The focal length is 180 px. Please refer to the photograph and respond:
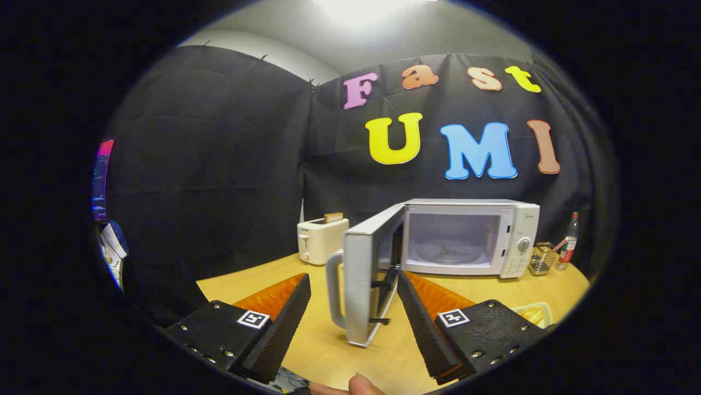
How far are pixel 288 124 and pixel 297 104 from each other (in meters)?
0.21

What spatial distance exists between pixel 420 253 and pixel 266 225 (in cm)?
79.1

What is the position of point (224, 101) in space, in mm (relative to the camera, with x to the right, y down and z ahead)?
(-694, -623, 594)

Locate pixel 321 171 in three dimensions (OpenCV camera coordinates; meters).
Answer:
(-0.208, -0.223, 1.049)

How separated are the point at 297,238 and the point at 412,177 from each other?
785 millimetres

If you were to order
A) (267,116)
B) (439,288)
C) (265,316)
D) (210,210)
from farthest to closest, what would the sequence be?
(267,116), (210,210), (439,288), (265,316)

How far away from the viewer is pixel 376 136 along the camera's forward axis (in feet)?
2.90

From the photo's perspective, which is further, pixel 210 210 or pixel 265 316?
pixel 210 210

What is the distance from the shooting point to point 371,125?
0.90m

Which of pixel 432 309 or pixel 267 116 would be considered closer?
pixel 432 309

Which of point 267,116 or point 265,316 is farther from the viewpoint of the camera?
point 267,116

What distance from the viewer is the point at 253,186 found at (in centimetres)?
82.6

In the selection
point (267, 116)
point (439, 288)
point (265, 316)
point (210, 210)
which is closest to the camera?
point (265, 316)

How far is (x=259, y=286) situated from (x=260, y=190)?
60.9 centimetres

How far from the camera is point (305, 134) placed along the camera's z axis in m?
1.08

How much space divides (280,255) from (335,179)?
0.61 metres

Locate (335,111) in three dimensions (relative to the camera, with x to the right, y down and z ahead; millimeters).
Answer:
(-132, -693, 1021)

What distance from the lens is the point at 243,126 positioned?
0.74m

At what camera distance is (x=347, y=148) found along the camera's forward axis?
0.97 m

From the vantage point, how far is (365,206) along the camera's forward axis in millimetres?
926

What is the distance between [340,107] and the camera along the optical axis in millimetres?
1005

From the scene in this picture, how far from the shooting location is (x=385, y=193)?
0.87 metres

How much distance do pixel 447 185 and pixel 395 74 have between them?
2.761 feet
